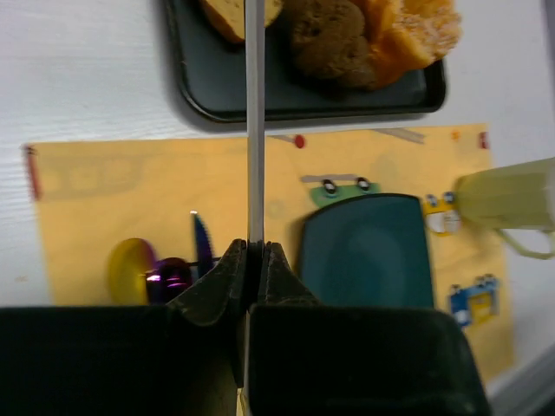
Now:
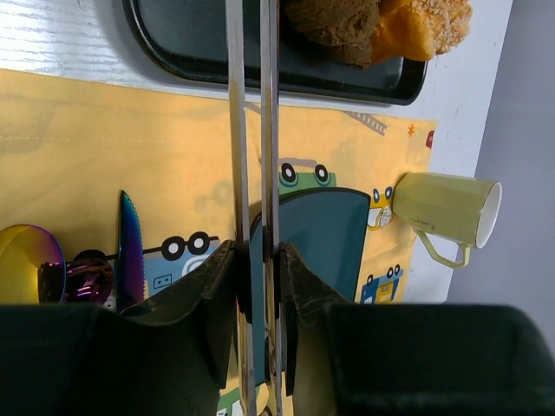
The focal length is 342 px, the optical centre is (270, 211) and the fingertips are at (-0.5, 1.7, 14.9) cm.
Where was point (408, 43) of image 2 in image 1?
[403, 56]
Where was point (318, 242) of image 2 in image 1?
[373, 245]
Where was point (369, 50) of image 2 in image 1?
[371, 71]
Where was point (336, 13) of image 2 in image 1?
[327, 51]
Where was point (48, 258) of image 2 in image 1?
[149, 265]
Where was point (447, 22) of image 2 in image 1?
[431, 30]
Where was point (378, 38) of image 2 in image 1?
[376, 61]
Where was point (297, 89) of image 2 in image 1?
[317, 116]
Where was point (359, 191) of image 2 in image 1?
[404, 195]
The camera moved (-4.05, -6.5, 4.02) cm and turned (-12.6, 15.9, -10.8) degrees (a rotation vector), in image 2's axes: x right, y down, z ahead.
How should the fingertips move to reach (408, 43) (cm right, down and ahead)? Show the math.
Same point in image 1: (403, 56)
Lens distortion: small
Corrected for the turn = (403, 56) rotated by (12.6, -15.9, 10.8) degrees = (346, -7)
Shift in x = 346 - 408 = -62 px
Pixels from centre = 346 - 270 = 76 px
Depth = (focal length · move right - pixels from centre · move ahead) / shift = (342 · (-4.05) - 76 · 4.02) / (-62) = (-1385.1 - 305.52) / (-62) = -1690.62 / (-62) = 27.3 cm
Right of the camera ≈ 11.2 cm
Down from the camera ≈ -13.6 cm
Offset = (right, down, depth) - fingertips = (11.2, -13.6, 27.3) - (-0.5, 1.7, 14.9) = (11.7, -15.3, 12.4) cm
Would closing now pinch that exact spot? no
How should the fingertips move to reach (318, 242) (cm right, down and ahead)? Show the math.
Same point in image 1: (373, 245)
Lens distortion: small
Corrected for the turn = (373, 245) rotated by (12.6, -15.9, 10.8) degrees = (274, 179)
Shift in y = 179 - 242 = -63 px
Pixels from centre = 179 - 211 = -32 px
Depth = (focal length · move down - pixels from centre · move ahead) / shift = (342 · (-6.5) - (-32) · 4.02) / (-63) = (-2223 - (-128.64)) / (-63) = -2094.36 / (-63) = 33.2 cm
Right of the camera = (x - centre x) · depth / focal length = (318 - 270) · 33.2 / 342 = 4.7 cm
Down from the camera = (y - centre y) · depth / focal length = (242 - 211) · 33.2 / 342 = 3.0 cm
Offset = (right, down, depth) - fingertips = (4.7, 3.0, 33.2) - (-0.5, 1.7, 14.9) = (5.2, 1.3, 18.3) cm
Would closing now pinch that exact spot? no
